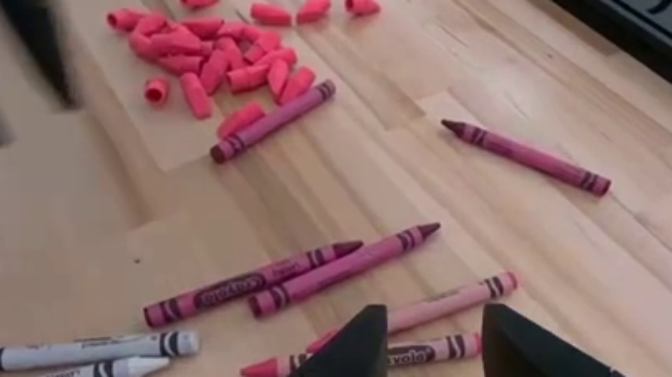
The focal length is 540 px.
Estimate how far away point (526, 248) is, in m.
0.247
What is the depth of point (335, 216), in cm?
24.8
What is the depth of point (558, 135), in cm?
29.8
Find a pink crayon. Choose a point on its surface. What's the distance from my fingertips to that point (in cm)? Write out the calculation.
Where the fingertips would meet: pixel (443, 323), depth ≈ 10.9 cm
Pink crayon: pixel (401, 243), depth ≈ 23.5 cm
Forward = object depth - fingertip depth = 23.5 - 10.9 = 12.6 cm
Right of the fingertips ≈ -0.6 cm
Down from the fingertips ≈ -1.3 cm
Total distance = sqrt(forward^2 + right^2 + down^2) = sqrt(12.6^2 + (-0.6)^2 + (-1.3)^2) = 12.7 cm
